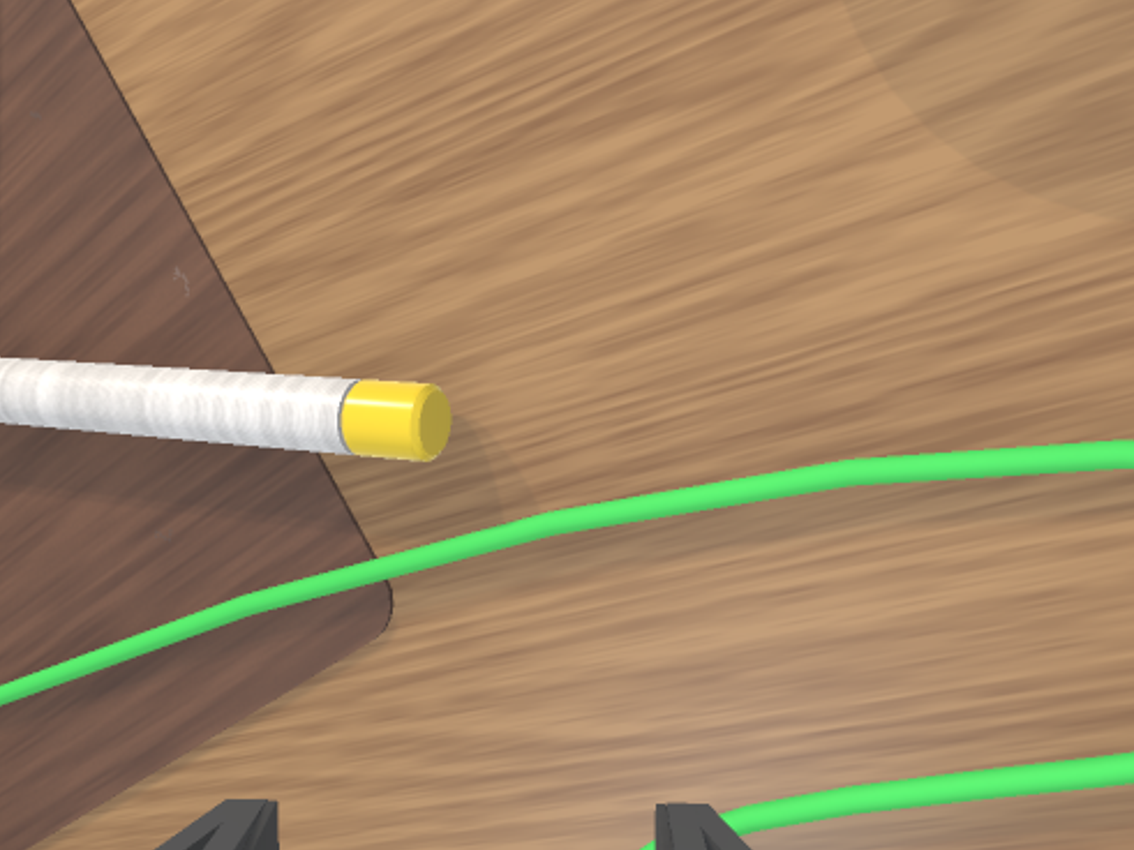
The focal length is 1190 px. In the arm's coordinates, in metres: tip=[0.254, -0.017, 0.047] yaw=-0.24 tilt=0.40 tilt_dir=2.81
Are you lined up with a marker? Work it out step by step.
Marker: pixel (167, 403)
Spot straight below the gripper: (681, 627)
Offset right in the picture ~ -0.085 m
Offset up in the picture ~ 0.031 m
Picture right, in the arm's axes = (cos(yaw), sin(yaw)) = (cos(-0.24), sin(-0.24)) = (0.971, -0.238)
Picture up, in the arm's axes = (-sin(yaw), cos(yaw)) = (0.238, 0.971)
Move = offset right * picture right + offset up * picture up = -0.085 * (0.971, -0.238) + 0.031 * (0.238, 0.971) = (-0.075, 0.050) m
Target = tip + move = (0.254, -0.017) + (-0.075, 0.050) = (0.179, 0.033) m
Distance to move = sqrt((-0.075)**2 + 0.050**2) = 0.090 m
Lined up (within 0.02 m)? 0.090 >= 0.02, so no
